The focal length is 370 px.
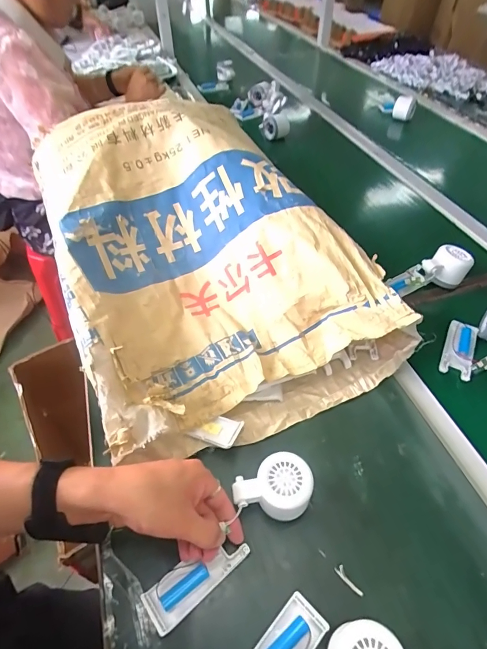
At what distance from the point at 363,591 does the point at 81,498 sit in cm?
28.1

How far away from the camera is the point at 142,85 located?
1.030m

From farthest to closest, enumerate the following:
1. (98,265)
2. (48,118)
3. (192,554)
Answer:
1. (48,118)
2. (98,265)
3. (192,554)

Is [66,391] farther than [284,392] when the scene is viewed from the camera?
Yes

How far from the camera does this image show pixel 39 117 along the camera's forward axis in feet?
2.985

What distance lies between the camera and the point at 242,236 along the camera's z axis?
543 millimetres

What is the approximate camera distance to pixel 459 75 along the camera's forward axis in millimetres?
1387

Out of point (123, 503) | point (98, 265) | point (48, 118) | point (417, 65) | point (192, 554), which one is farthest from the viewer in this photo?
point (417, 65)

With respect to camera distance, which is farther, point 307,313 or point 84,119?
point 84,119

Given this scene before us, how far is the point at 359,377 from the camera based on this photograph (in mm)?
519

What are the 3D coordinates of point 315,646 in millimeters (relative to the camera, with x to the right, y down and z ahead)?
(64, 287, 333)

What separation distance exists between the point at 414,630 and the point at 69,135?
35.23 inches

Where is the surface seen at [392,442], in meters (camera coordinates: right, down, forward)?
(0.184, 0.146, 0.460)

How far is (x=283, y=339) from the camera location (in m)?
0.522

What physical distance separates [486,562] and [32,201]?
4.230 ft

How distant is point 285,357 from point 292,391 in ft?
0.161

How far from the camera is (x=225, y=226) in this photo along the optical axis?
558 mm

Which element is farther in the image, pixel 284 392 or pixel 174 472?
pixel 284 392

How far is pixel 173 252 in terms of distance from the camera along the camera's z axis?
0.601 m

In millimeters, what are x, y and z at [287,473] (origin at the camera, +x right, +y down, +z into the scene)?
(46, 155, 389)

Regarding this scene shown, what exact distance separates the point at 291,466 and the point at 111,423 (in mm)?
199

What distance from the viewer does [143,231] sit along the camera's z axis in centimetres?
60.3

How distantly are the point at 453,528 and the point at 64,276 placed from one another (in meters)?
0.556
